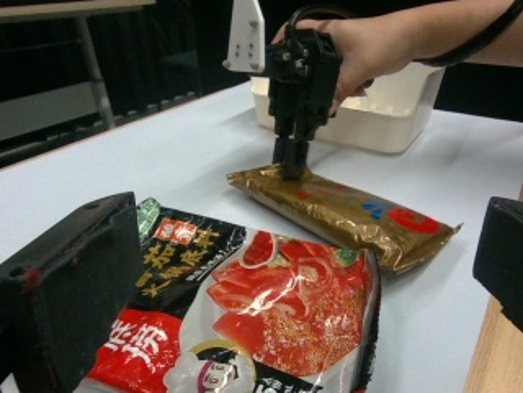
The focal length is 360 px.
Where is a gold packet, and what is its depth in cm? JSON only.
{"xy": [355, 218], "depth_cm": 27.7}
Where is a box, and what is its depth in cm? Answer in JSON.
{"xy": [379, 121], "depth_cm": 40.4}
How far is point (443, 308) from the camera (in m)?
0.23
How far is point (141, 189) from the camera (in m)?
0.38
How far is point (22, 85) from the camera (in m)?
1.65
